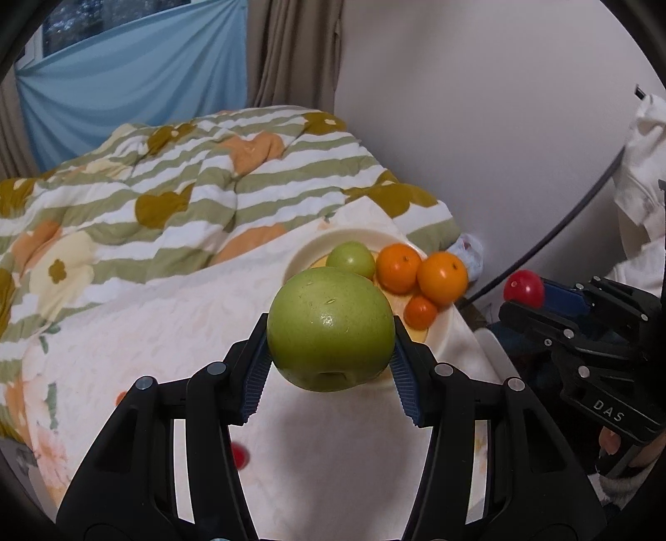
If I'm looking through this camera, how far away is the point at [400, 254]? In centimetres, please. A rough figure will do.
29 cm
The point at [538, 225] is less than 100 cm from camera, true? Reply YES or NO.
YES
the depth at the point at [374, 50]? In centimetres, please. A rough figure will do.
80 cm
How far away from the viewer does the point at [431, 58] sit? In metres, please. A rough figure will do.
0.61 m
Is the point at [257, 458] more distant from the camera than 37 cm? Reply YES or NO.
NO
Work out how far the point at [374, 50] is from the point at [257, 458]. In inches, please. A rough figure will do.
48 in
